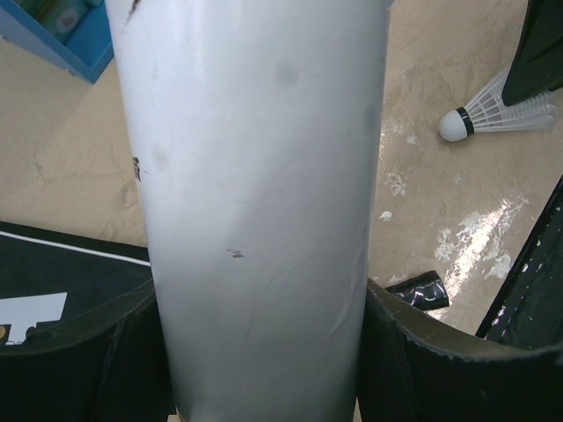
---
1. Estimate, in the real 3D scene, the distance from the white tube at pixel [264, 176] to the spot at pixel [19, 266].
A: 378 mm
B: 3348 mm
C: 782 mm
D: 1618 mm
A
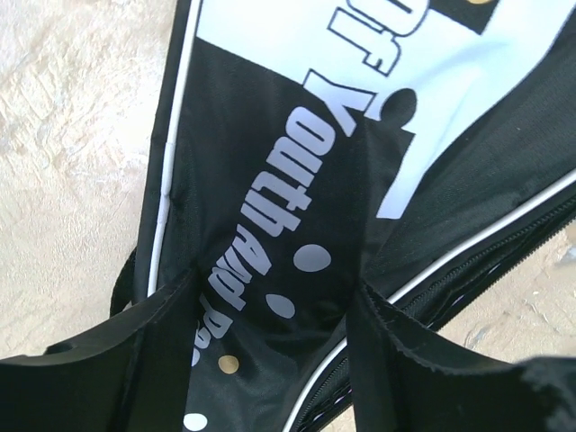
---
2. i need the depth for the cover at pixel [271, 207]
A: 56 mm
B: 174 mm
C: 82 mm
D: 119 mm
D
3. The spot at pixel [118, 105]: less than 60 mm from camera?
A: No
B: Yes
A
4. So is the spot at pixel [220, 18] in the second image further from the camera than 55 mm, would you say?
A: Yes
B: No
A
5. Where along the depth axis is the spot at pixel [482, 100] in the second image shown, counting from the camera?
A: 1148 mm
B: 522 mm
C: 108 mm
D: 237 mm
C
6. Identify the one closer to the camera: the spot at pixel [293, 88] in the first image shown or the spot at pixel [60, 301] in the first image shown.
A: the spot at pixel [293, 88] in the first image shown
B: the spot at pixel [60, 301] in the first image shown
A
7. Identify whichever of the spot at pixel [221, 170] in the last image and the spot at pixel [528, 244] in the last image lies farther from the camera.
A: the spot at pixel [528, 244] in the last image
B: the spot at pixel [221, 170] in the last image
A
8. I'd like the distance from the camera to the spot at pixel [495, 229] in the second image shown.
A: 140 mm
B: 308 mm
A
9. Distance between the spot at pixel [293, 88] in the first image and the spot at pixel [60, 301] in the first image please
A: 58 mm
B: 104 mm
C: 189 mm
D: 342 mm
D
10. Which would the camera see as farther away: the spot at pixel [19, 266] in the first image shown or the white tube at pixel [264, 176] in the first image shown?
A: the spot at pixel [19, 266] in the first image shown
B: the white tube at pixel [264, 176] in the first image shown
A
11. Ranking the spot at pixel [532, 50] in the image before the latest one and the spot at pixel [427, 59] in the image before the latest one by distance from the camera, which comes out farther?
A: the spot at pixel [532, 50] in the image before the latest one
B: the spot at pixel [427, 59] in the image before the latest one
B
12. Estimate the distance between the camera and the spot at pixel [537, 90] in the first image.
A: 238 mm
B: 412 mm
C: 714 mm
A
